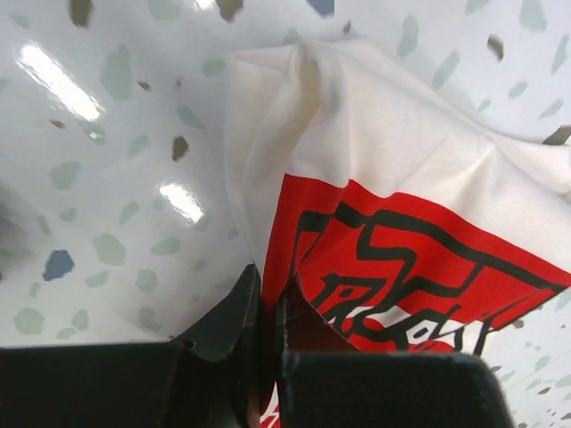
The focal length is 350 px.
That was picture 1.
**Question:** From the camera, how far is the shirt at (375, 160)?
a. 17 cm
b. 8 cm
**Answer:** a. 17 cm

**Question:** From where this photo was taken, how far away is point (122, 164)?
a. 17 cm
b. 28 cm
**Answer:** a. 17 cm

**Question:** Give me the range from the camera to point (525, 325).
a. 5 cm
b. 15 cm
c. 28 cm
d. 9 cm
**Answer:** c. 28 cm

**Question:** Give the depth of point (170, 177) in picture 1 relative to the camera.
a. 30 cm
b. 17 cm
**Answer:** b. 17 cm

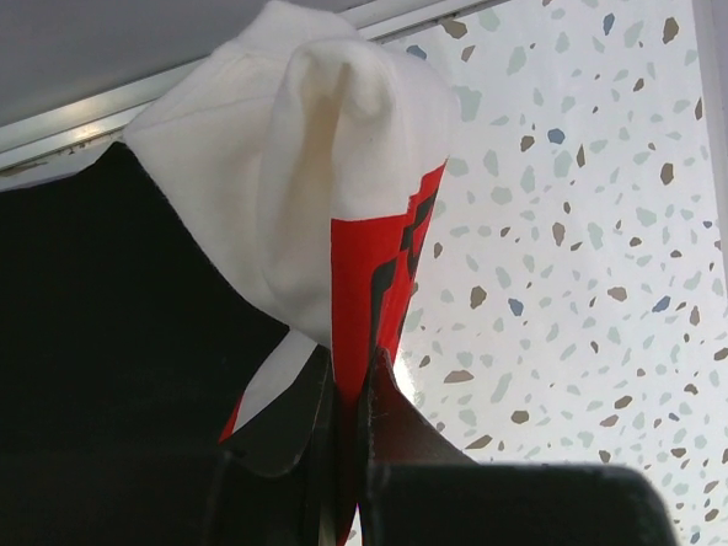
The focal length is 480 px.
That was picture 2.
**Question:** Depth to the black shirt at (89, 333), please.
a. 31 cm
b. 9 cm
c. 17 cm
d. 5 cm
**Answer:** a. 31 cm

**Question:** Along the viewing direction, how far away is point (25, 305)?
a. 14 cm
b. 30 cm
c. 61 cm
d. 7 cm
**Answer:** b. 30 cm

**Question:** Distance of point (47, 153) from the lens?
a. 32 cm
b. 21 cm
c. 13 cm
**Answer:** a. 32 cm

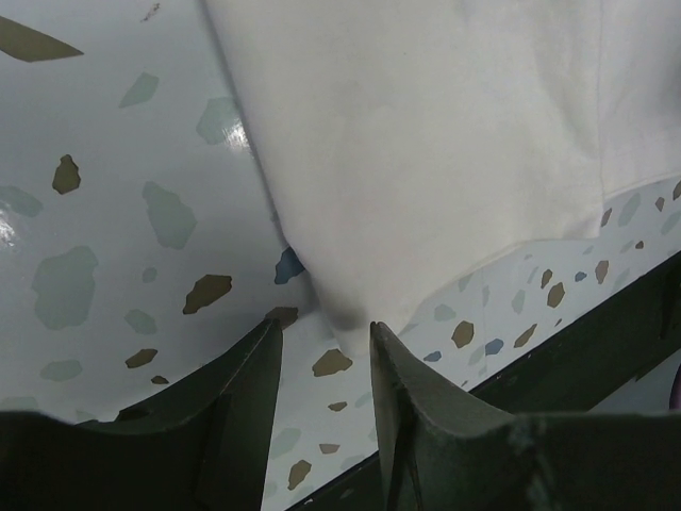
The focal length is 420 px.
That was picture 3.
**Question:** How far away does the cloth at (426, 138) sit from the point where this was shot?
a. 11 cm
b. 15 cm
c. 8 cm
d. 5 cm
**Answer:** b. 15 cm

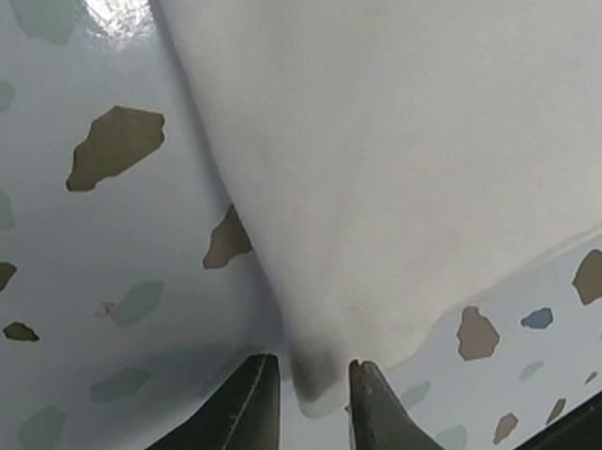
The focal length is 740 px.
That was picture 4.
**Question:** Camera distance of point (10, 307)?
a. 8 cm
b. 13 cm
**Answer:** b. 13 cm

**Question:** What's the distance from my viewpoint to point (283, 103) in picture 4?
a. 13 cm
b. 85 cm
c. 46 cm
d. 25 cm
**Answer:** a. 13 cm

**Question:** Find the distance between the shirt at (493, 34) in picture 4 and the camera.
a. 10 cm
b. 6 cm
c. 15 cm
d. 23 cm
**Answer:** c. 15 cm

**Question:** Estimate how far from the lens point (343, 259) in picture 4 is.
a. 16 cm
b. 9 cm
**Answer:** a. 16 cm

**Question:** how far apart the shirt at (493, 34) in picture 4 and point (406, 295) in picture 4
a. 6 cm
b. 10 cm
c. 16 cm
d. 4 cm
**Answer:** a. 6 cm

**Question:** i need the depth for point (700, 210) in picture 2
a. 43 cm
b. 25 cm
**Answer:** a. 43 cm

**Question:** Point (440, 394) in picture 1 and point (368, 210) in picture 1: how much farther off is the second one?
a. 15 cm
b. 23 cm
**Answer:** a. 15 cm

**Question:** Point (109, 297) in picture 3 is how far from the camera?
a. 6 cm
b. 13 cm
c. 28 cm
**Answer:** b. 13 cm

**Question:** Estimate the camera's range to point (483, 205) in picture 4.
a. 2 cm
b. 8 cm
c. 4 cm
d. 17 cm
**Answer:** d. 17 cm

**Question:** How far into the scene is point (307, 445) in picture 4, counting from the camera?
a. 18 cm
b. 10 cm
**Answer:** a. 18 cm

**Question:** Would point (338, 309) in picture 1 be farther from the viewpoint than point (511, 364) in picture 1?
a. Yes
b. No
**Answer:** b. No

